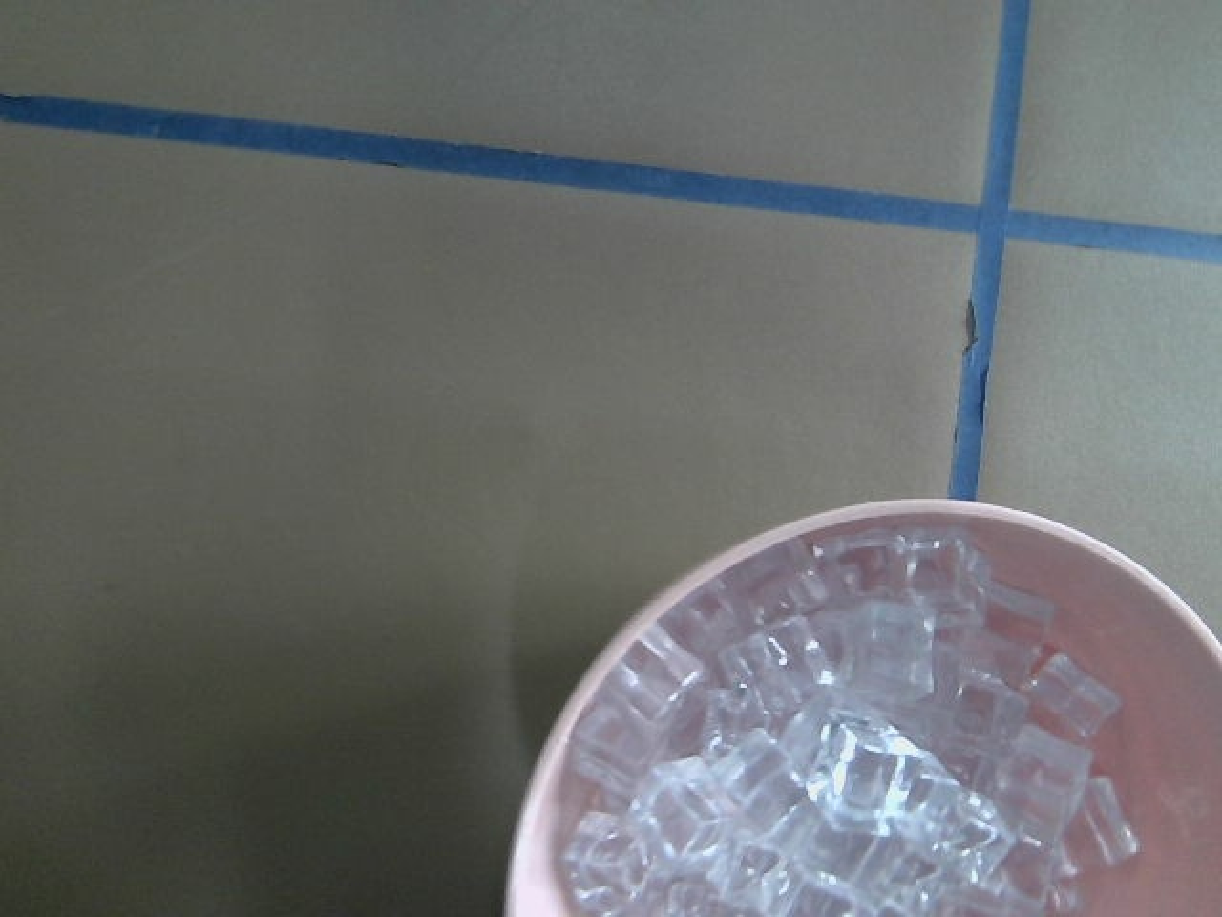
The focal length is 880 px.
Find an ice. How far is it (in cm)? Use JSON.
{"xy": [1079, 702], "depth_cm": 27.3}
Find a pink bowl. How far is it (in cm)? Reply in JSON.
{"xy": [1131, 631], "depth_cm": 24.7}
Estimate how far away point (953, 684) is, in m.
0.265
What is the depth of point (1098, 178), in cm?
32.0
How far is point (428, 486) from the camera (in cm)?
30.6
